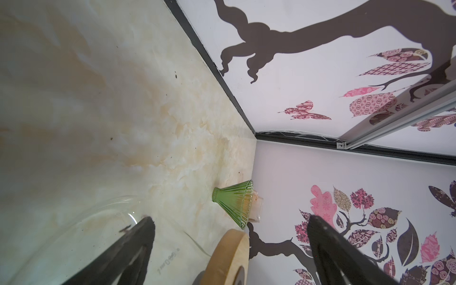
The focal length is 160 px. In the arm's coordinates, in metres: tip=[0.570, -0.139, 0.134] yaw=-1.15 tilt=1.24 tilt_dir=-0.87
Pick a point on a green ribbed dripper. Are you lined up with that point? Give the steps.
Green ribbed dripper: at (233, 197)
Spot straight below the gripper: (95, 191)
Gap right in the picture ~ 0.205 m
Gap up in the picture ~ -0.113 m
Picture right, in the arm's axes = (cos(yaw), sin(yaw)) = (cos(-1.15), sin(-1.15)) = (0.408, -0.913)
Picture up, in the arm's axes = (-sin(yaw), cos(yaw)) = (0.913, 0.408)
Move = gap right * picture right + gap up * picture up = 0.205 * (0.408, -0.913) + (-0.113) * (0.913, 0.408) = (-0.020, -0.233) m
Target = tip + move = (0.570, -0.139) + (-0.020, -0.233) = (0.550, -0.372) m
Distance to move = sqrt((-0.020)**2 + (-0.233)**2) = 0.234 m
Lined up (within 0.02 m)? 0.234 >= 0.02, so no
